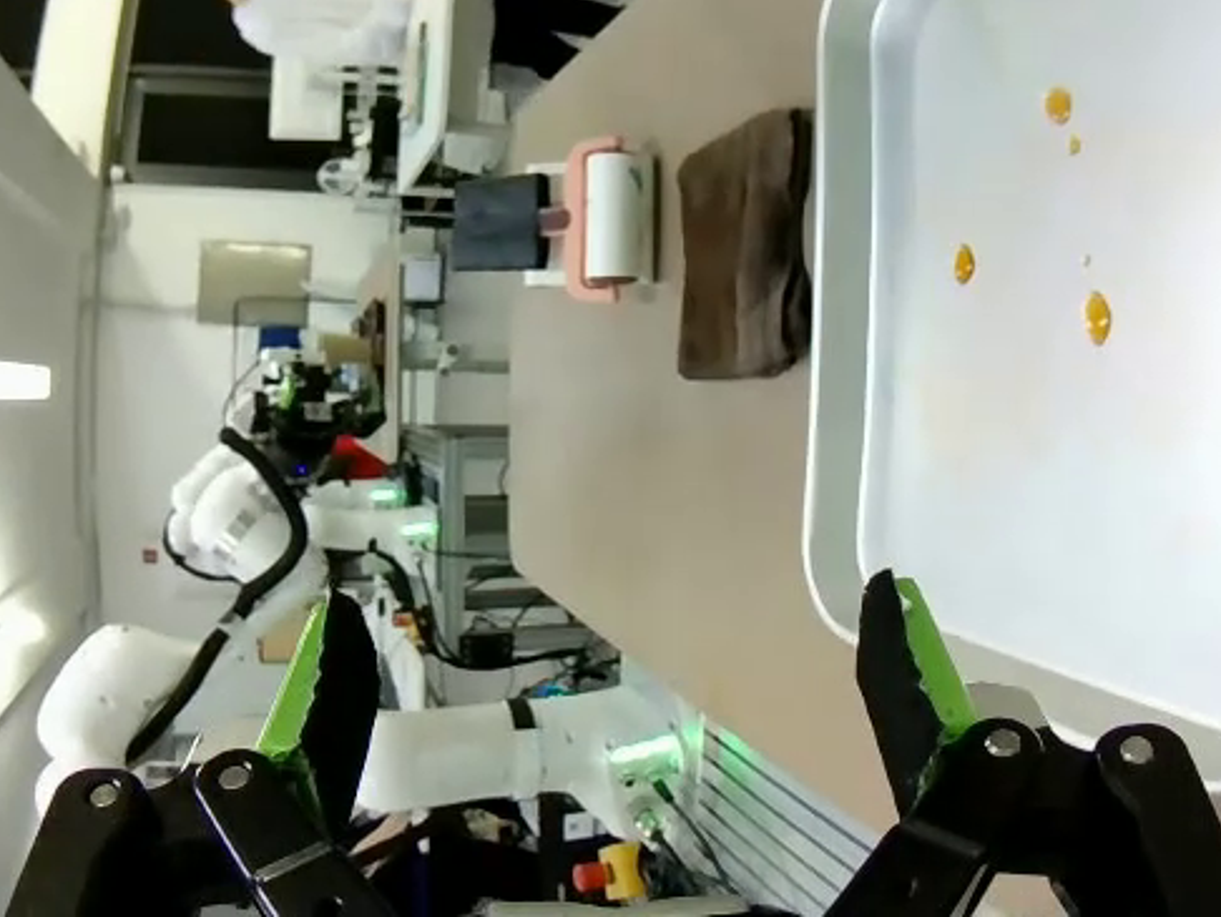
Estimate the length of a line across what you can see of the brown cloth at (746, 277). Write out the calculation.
Physical span ≈ 16.6 cm
Edges: (746, 124), (746, 378)
Span in the image = 378 - 124 = 254 px
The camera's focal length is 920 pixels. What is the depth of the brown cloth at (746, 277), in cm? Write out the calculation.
Depth = focal length · physical span / span in the image = 920 · 16.6 / 254 = 60.1 cm
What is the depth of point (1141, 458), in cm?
29.8
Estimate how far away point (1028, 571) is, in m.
0.350
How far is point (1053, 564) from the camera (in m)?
0.337
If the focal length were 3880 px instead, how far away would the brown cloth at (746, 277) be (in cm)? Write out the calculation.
Depth = focal length · physical span / span in the image = 3880 · 16.6 / 254 = 253.6 cm
